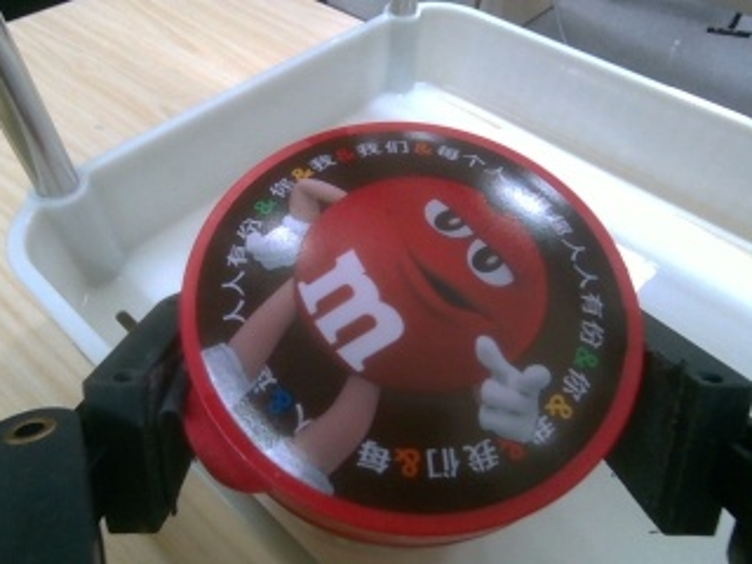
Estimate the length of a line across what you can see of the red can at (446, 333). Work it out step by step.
Physical size ≈ 6.5 cm
Edges: (184, 333), (640, 333)
Size in pixels = 640 - 184 = 456 px
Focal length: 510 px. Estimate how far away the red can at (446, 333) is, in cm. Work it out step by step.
Depth = focal length * physical size / size in pixels = 510 * 6.5 / 456 = 7.3 cm
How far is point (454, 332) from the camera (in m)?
0.07
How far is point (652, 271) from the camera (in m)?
0.18
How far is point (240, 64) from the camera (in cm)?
32.3
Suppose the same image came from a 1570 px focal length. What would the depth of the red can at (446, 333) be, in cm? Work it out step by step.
Depth = focal length * physical size / size in pixels = 1570 * 6.5 / 456 = 22.4 cm
